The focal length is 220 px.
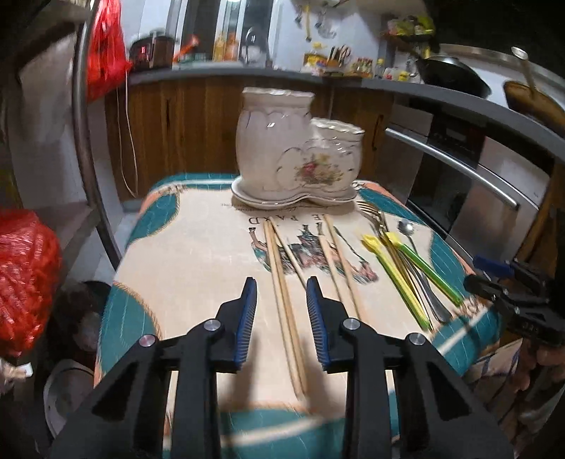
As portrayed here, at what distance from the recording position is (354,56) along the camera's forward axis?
1064mm

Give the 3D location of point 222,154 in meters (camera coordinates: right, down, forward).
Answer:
(-0.301, -0.404, 1.057)

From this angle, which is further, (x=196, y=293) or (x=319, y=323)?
(x=196, y=293)

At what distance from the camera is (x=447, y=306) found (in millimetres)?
172

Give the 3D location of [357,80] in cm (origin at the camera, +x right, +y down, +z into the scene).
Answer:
(32.8, -63.8, 71.1)

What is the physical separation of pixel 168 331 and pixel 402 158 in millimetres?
750

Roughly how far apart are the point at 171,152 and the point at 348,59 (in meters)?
1.303

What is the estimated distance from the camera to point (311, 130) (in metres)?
0.239

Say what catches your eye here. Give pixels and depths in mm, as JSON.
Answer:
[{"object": "ceramic holder", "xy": [297, 148], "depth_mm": 229}, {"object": "cloth-covered table", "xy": [197, 268], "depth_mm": 187}, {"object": "wooden chopsticks", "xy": [282, 289], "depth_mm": 178}, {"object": "fork", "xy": [371, 212], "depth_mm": 313}]

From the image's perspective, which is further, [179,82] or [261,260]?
[179,82]

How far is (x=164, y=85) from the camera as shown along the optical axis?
2.480 ft

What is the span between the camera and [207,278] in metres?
0.181

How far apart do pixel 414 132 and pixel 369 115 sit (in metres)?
0.258

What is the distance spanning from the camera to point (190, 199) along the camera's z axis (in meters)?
0.282

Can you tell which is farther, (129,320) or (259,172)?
(259,172)

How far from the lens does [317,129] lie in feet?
0.808

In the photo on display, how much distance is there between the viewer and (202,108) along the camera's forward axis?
883 millimetres

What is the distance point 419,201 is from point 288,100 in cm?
56.0
